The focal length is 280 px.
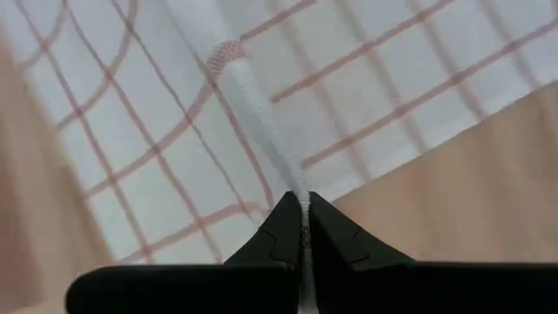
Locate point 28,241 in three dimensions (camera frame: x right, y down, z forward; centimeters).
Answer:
(-23.7, 7.8, 26.4)

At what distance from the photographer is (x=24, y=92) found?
0.268 metres

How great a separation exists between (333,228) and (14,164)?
0.330 metres

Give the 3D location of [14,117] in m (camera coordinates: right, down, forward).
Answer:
(-0.254, -0.039, 0.269)

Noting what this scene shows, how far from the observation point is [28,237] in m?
0.264

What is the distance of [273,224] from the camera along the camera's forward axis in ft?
0.250

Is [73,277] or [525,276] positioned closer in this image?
[525,276]

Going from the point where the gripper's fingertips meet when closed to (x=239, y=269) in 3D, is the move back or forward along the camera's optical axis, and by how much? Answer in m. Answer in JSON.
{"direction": "back", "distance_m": 0.075}

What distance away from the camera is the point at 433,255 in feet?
0.779

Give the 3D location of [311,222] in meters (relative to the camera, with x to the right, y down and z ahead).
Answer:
(0.010, 0.019, 0.084)

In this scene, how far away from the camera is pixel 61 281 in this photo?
262 millimetres

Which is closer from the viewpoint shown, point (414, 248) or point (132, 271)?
point (132, 271)

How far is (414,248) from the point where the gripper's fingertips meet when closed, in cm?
17.6

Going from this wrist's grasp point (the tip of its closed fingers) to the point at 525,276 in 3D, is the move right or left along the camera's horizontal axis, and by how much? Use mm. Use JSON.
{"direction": "right", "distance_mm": 20}

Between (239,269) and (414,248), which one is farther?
(414,248)

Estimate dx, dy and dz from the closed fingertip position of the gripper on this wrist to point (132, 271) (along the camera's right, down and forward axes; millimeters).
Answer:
(-28, -5, -76)

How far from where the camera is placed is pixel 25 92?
26.8 cm

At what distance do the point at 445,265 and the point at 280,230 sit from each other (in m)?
0.043

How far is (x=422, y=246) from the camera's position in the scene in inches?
9.35

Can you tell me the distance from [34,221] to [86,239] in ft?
0.177

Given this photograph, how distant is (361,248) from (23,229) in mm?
332

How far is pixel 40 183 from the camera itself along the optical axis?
26.5 centimetres

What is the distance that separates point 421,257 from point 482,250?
0.050 metres

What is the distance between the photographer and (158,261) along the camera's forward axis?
0.758 feet
